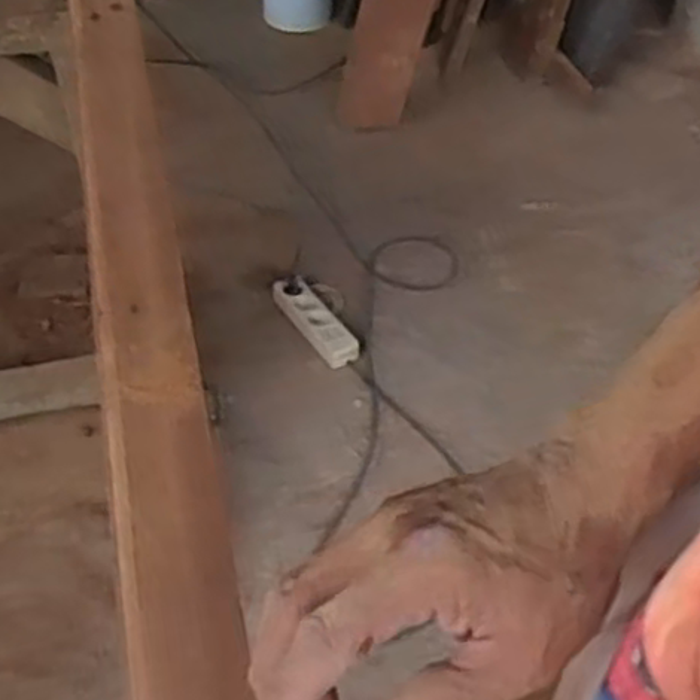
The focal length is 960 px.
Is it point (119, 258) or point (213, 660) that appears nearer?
point (213, 660)

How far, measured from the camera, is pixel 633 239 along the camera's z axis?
1.87 meters

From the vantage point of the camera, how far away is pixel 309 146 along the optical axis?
2020 millimetres

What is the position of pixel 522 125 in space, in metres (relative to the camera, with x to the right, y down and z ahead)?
(0.368, -0.482, 2.067)

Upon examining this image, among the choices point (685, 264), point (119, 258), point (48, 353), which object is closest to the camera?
point (119, 258)

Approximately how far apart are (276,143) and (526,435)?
0.85 metres

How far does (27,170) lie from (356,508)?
1049 millimetres

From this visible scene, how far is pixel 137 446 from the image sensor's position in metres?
0.47

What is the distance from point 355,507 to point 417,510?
3.730ft

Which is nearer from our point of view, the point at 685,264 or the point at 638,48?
the point at 685,264

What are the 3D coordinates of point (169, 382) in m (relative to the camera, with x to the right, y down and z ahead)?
(-0.095, 0.017, 0.505)

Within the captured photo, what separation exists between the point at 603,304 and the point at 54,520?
1.00m

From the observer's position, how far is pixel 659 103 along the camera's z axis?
210.2 cm

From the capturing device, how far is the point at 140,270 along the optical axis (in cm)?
55.5

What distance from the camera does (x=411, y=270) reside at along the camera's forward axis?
5.888 ft

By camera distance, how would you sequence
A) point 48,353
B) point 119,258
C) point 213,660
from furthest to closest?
point 48,353
point 119,258
point 213,660

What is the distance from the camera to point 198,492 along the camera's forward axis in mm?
467

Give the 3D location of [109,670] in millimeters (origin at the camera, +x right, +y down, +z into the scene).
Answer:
(-321, 426, 1298)

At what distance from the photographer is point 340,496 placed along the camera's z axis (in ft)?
4.86

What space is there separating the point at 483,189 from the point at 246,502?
83.6 centimetres

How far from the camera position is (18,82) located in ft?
3.59

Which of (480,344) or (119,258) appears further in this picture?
(480,344)

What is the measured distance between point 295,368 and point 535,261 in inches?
20.46
